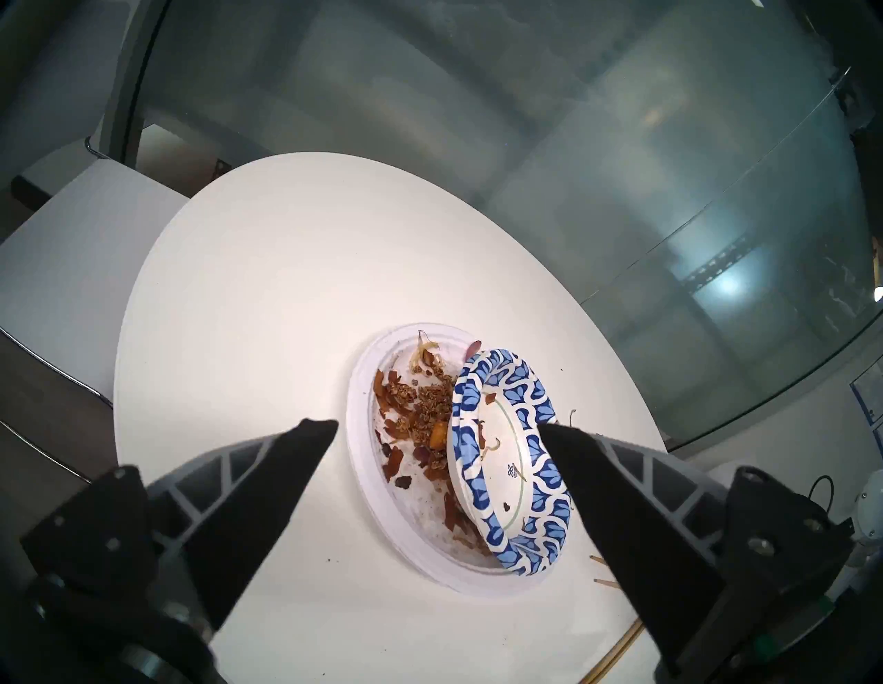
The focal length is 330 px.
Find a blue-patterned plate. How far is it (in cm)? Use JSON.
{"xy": [510, 488], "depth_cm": 31.1}
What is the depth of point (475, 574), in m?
0.224
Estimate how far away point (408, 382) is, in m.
0.319
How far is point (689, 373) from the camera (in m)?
1.298
